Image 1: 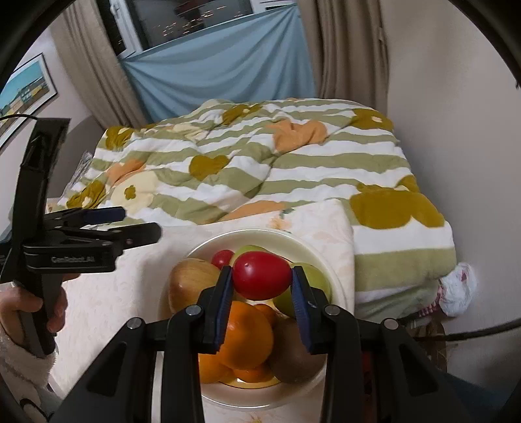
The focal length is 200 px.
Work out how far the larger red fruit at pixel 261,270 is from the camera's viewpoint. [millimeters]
103 mm.
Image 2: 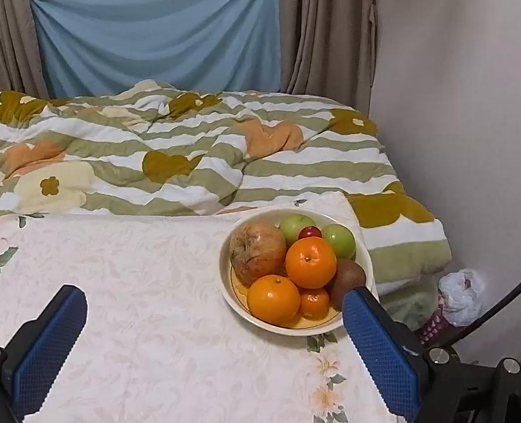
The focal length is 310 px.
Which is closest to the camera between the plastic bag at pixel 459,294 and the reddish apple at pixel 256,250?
The reddish apple.
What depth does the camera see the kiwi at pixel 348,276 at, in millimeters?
336 mm.
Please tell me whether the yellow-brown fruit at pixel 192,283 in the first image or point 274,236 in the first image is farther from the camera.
Point 274,236 in the first image.
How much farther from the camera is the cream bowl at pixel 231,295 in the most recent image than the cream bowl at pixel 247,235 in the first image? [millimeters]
107 mm.
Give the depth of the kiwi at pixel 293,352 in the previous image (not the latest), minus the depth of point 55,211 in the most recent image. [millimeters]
-585 mm.
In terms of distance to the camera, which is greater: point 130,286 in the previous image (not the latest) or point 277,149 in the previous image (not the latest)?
Point 277,149 in the previous image (not the latest).
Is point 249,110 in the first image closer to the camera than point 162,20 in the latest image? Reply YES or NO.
YES.
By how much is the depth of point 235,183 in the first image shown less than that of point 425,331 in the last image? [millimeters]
222 mm.
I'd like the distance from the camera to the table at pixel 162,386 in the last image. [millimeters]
276 mm.
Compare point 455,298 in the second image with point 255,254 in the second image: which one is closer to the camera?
Point 255,254 in the second image.
